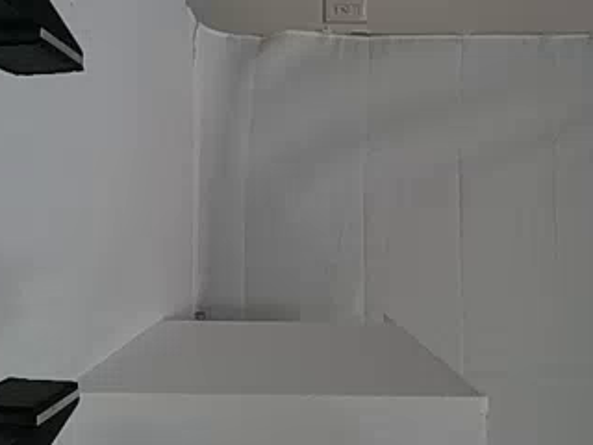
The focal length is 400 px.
[request] Quick one: depth of the surface at (39, 275), in cm? No need to be exact. Answer in JSON.
[reply] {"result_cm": 34}
[request] What's the length of the vector from the surface at (271, 25) to the surface at (278, 264), in cm? No need to be exact. Answer in JSON.
[reply] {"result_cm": 65}
[request] Which is nearer to us in this shot, the surface at (225, 375) or the surface at (480, 47)? Answer in JSON.
[reply] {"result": "surface at (225, 375)"}
[request] How far back from the lens is the surface at (317, 334), in cm? No need to be exact. Answer in JSON.
[reply] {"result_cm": 59}
[request] Can you tell how far the surface at (278, 264) is from the camera, in cm? No need to be exact. Answer in JSON.
[reply] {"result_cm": 95}
